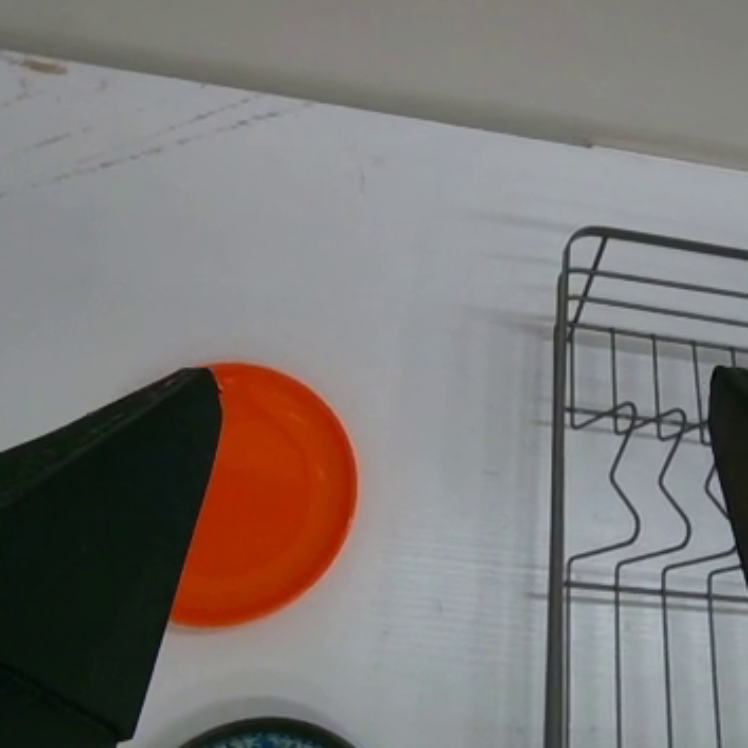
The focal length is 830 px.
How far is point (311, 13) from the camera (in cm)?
56.7
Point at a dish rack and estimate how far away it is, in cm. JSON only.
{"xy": [660, 696], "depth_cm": 48.8}
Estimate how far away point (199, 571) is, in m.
0.462
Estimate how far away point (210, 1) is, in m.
0.558
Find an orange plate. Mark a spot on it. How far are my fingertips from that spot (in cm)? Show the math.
Where the fingertips would meet: pixel (457, 385), depth ≈ 14.9 cm
Orange plate: pixel (279, 503), depth ≈ 48.9 cm
Ahead = object depth − fingertip depth = 48.9 − 14.9 = 34.0 cm
Right of the fingertips ≈ -11.8 cm
Down from the fingertips ≈ 10.8 cm
Distance = √(ahead² + right² + down²) = √(34.0² + (-11.8)² + 10.8²) = 37.6 cm
